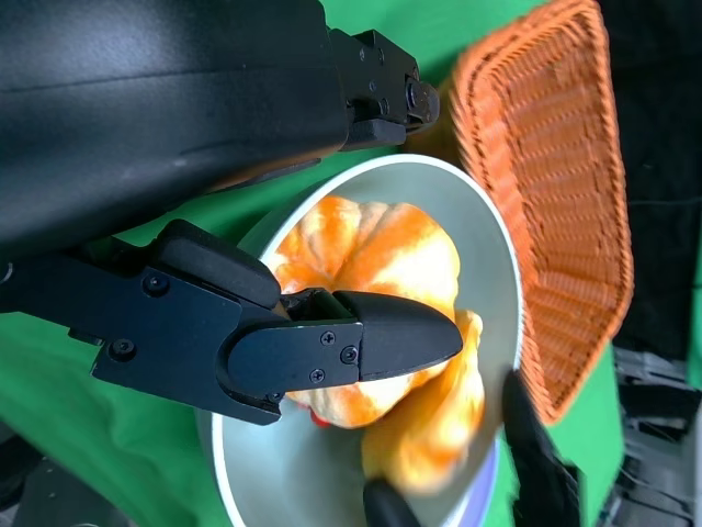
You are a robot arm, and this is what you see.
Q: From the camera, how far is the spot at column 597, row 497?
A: As far as I can tell, the spot at column 597, row 497 is 661 mm from the camera.
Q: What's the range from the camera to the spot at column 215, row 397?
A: Measured from the camera, the spot at column 215, row 397 is 94 mm away.
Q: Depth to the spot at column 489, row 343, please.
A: As far as I can tell, the spot at column 489, row 343 is 268 mm from the camera.
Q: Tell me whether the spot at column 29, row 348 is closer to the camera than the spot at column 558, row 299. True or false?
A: True.
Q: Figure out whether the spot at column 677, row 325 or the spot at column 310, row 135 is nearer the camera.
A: Between the spot at column 310, row 135 and the spot at column 677, row 325, the one closer to the camera is the spot at column 310, row 135.
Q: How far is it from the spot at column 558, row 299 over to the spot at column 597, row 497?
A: The Euclidean distance from the spot at column 558, row 299 to the spot at column 597, row 497 measures 429 mm.
